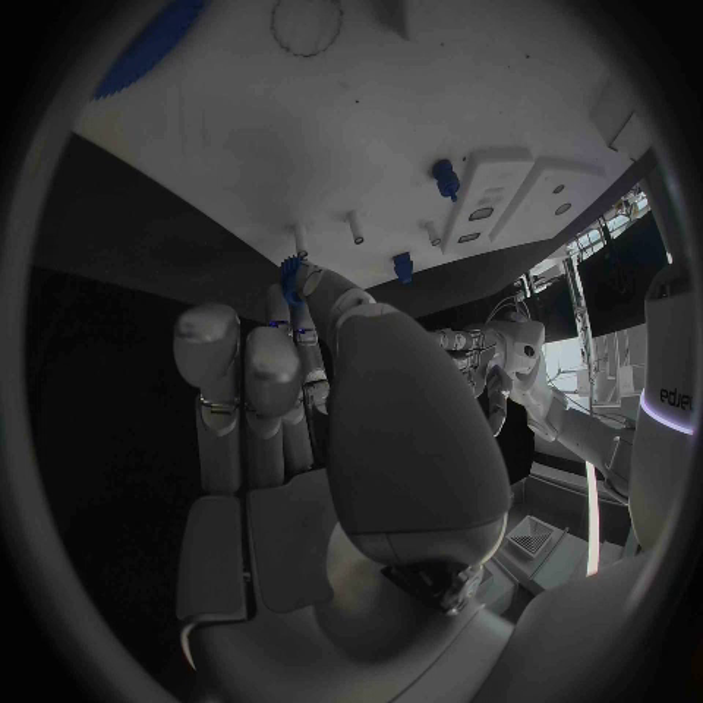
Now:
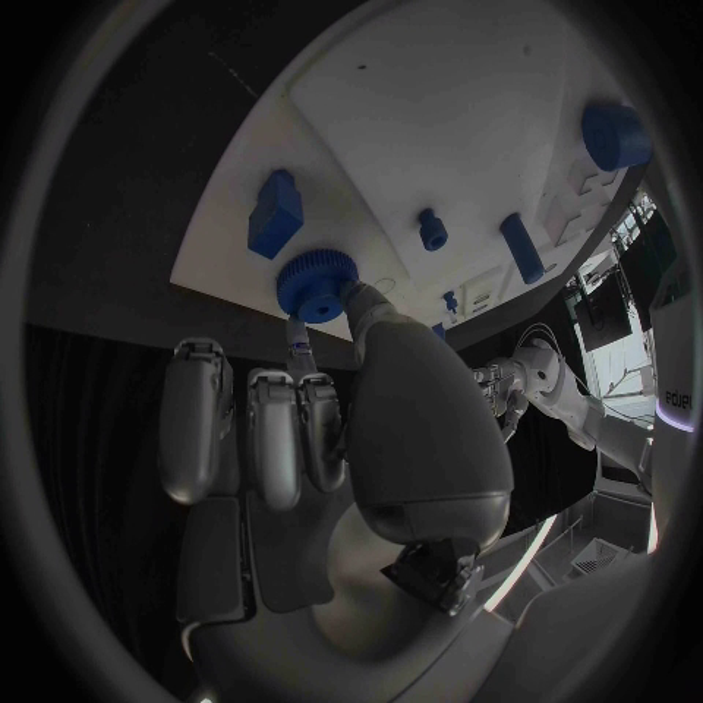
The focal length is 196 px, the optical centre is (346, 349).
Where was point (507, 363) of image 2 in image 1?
[490, 332]
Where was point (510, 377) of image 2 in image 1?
[491, 348]
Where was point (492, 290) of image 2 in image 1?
[501, 201]
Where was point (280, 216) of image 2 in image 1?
moved
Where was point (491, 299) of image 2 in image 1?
[489, 224]
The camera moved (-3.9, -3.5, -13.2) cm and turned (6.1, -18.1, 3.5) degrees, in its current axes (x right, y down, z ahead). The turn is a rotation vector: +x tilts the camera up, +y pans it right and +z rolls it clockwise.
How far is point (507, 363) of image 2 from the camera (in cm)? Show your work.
Same point in image 1: (490, 332)
Lens distortion: too large to triangulate
Depth by eye ≈ 30.7 cm
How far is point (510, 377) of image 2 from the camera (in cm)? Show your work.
Same point in image 1: (491, 348)
Lens distortion: too large to triangulate
Depth by eye ≈ 30.0 cm
